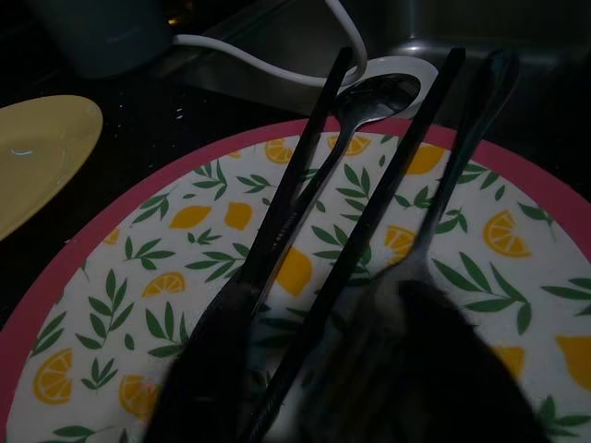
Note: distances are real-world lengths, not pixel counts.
Tell me the distance between the point at 378,121 and the point at 199,163.
Answer: Approx. 9.7 cm
How much extra depth does the point at 500,31 have over the point at 199,163?
Answer: Approx. 36.4 cm
The point at 264,29 is how far from the camera?
Answer: Approx. 47.6 cm
Range to the point at 378,121?
Answer: Approx. 18.6 cm
